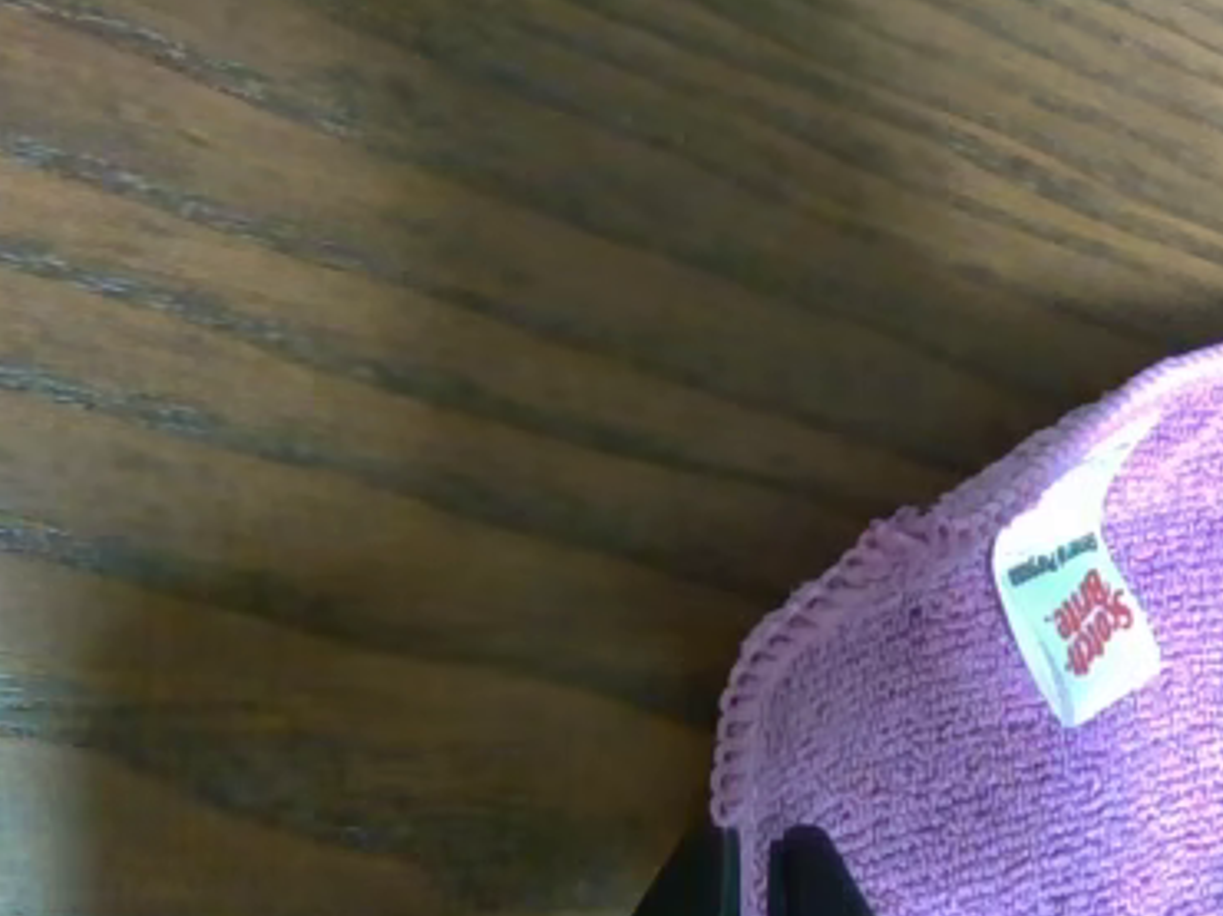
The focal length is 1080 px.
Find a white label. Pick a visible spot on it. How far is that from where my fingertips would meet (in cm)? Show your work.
Where the fingertips would meet: at (735, 879), depth ~ 9.5 cm
White label: at (1079, 616), depth ~ 13.1 cm
Ahead = object depth - fingertip depth = 13.1 - 9.5 = 3.6 cm
Right of the fingertips ~ 4.2 cm
Down from the fingertips ~ -1.9 cm
Total distance = sqrt(ahead**2 + right**2 + down**2) = sqrt(3.6**2 + 4.2**2 + (-1.9)**2) = 5.8 cm
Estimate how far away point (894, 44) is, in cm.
13.2
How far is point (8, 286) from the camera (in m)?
0.093
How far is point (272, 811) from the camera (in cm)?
10.0
